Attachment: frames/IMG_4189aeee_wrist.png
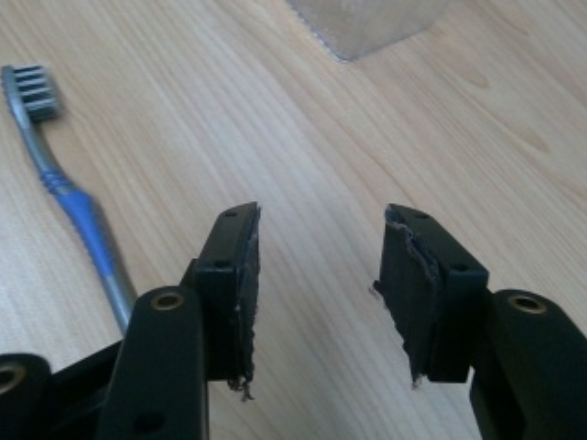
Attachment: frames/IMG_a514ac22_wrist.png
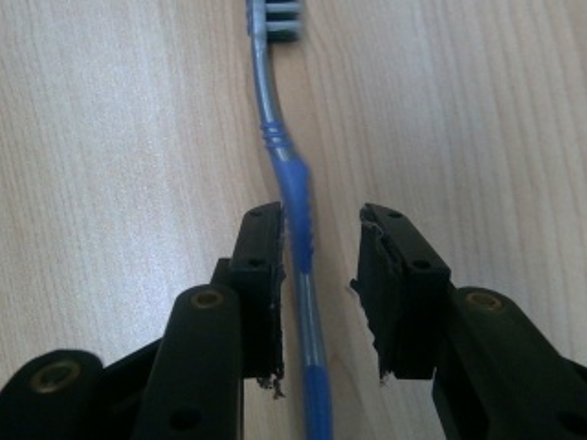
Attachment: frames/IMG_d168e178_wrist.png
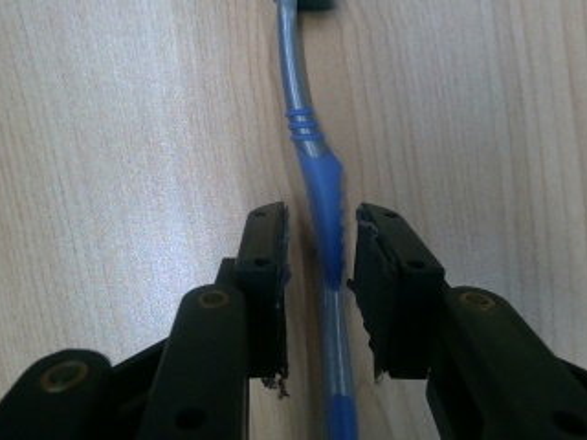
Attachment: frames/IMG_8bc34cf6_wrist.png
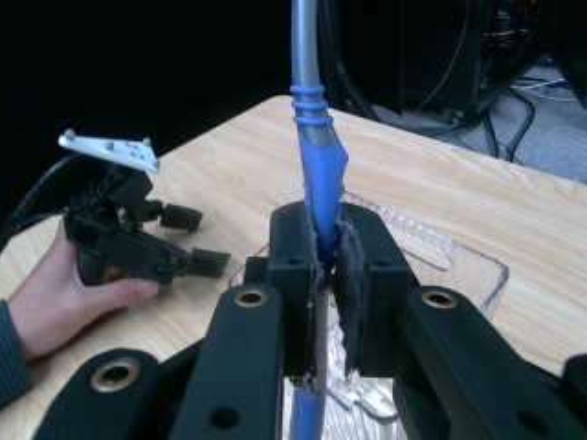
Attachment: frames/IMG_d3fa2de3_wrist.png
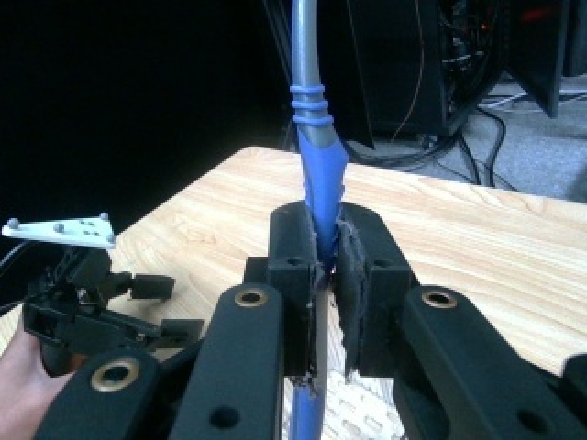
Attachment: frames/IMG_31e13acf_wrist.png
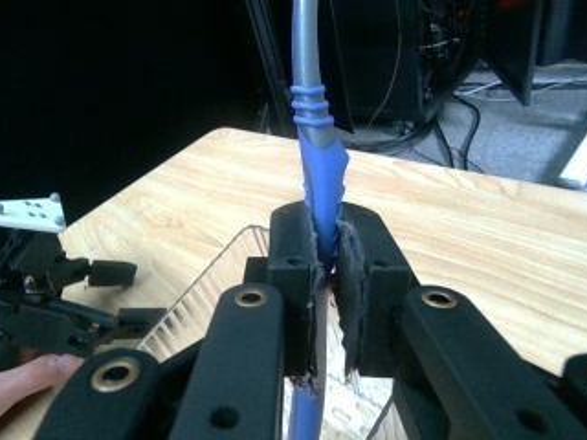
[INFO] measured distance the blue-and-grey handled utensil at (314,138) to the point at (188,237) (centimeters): 35.2
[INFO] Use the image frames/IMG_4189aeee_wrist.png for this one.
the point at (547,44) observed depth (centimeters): 26.6
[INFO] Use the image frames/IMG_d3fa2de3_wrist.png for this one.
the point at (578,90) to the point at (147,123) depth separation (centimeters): 63.3
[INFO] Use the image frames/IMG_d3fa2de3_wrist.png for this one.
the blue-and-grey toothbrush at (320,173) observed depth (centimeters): 9.6
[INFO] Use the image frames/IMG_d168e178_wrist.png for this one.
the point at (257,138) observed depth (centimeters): 11.8
